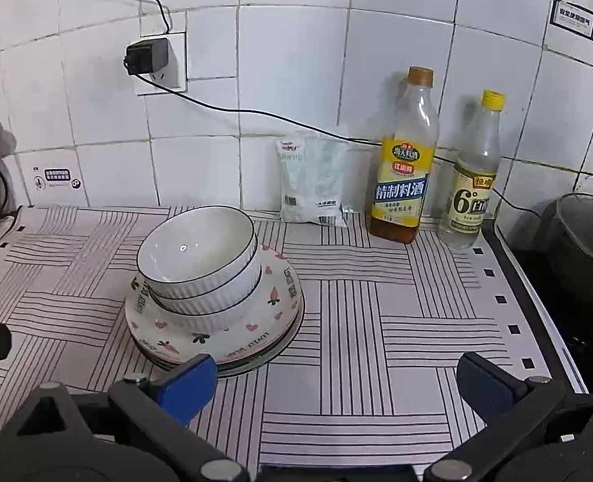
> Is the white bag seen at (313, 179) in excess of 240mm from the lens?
Yes
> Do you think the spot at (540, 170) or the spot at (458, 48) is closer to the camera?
The spot at (458, 48) is in front.
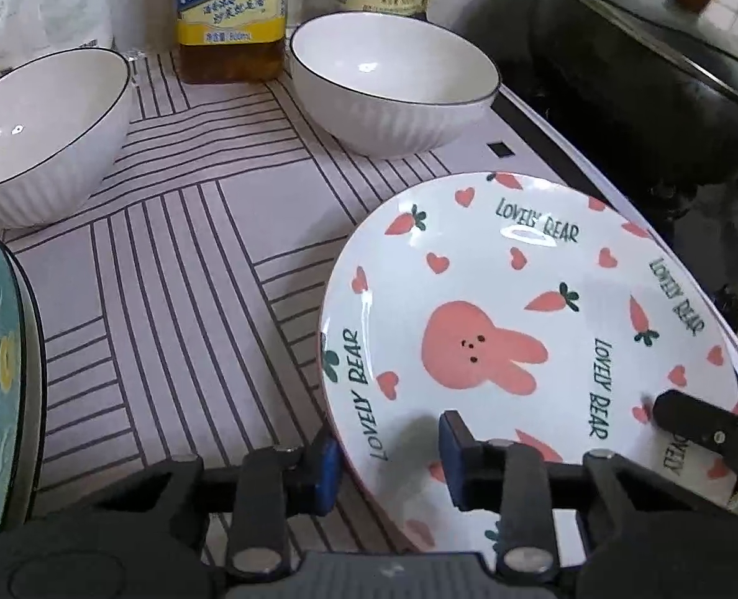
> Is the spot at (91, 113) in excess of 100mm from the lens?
Yes
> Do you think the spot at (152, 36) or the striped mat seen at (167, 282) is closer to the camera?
The striped mat seen at (167, 282) is in front.
